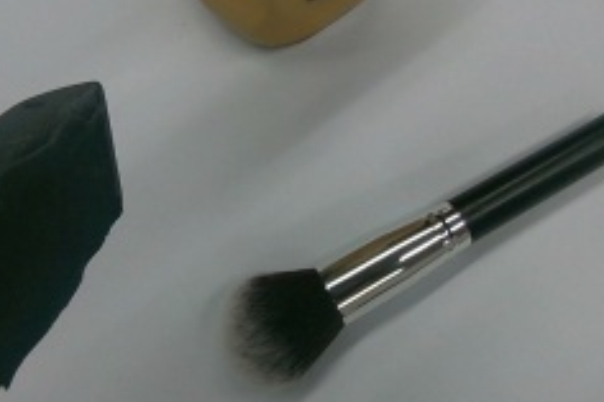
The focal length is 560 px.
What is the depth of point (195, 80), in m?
0.218
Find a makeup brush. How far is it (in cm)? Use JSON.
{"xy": [298, 305], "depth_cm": 16.8}
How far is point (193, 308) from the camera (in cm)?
18.6
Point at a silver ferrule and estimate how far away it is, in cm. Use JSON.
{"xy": [377, 270], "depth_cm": 17.8}
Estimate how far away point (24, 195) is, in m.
0.065
